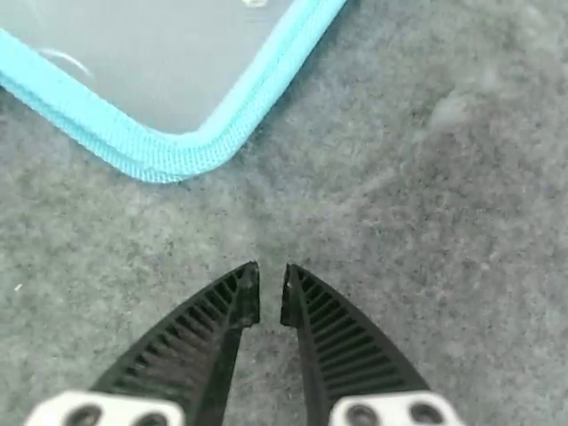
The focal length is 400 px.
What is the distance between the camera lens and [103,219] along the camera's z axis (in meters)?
0.131

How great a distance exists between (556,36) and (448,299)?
112 mm

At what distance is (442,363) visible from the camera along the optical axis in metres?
0.139

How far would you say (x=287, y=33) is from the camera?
0.129m

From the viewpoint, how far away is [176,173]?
4.83 inches

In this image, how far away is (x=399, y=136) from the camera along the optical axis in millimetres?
145

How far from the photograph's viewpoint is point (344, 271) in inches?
5.45

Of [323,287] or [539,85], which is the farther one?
[539,85]

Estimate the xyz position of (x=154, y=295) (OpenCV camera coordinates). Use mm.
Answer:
(-45, 27, 131)

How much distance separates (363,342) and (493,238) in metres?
0.078

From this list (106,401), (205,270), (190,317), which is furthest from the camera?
(205,270)

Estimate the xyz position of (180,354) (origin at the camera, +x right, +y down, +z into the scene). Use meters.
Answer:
(-0.025, 0.032, 0.091)

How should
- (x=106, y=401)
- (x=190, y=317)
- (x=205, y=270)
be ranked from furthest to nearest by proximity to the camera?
(x=205, y=270), (x=190, y=317), (x=106, y=401)

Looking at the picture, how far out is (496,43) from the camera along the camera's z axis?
0.153 metres

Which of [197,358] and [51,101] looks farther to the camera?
[51,101]

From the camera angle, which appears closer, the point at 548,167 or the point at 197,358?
the point at 197,358

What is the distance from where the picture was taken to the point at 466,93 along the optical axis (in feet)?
0.491

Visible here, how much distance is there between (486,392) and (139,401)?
0.120 m

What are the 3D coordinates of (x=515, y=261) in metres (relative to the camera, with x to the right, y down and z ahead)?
(0.081, 0.017, 0.146)

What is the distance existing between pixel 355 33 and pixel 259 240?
83 mm

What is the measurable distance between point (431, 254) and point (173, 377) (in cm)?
9.7

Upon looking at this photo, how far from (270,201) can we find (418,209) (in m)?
0.053

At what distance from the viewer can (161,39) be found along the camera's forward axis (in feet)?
0.455
